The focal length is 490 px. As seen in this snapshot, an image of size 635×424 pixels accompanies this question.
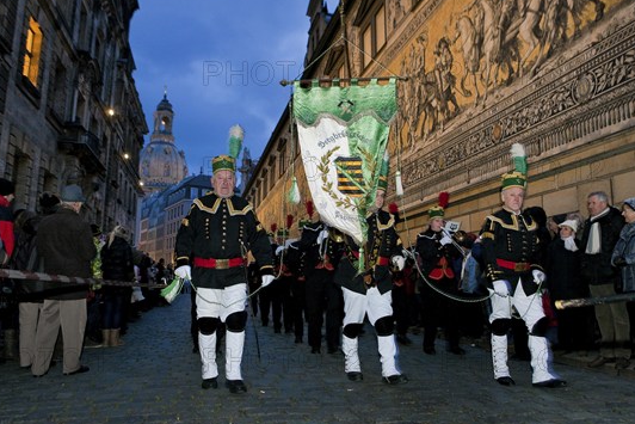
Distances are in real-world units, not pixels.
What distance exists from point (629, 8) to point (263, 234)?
16.9 ft

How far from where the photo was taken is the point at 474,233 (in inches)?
356

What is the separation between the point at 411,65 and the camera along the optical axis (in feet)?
40.4

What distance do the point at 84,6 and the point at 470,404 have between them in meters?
23.5

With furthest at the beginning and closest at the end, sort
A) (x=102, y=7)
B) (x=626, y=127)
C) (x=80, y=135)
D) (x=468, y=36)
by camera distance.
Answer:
(x=102, y=7)
(x=80, y=135)
(x=468, y=36)
(x=626, y=127)

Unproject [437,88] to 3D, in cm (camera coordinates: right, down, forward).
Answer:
(268, -274, 1081)

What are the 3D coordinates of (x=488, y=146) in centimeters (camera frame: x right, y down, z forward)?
(308, -118, 874)

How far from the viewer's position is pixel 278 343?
25.3 ft

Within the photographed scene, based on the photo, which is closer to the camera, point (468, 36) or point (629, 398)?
point (629, 398)

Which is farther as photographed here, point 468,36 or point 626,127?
point 468,36

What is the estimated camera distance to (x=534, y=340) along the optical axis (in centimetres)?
462

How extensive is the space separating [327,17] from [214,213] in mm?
23780

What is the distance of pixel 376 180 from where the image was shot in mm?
5222

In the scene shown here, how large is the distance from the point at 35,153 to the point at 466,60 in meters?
13.4

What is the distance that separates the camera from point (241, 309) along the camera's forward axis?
4637 mm

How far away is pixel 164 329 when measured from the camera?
9895 mm

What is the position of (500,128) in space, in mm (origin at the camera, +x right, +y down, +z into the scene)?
(3172, -1447, 8401)

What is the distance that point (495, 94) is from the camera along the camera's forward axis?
337 inches

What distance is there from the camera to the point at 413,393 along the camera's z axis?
13.8ft

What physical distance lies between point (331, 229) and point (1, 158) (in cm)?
1079

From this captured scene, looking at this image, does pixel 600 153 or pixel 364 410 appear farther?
pixel 600 153

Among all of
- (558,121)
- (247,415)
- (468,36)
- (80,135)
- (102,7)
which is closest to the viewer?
(247,415)

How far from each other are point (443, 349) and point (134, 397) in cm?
456
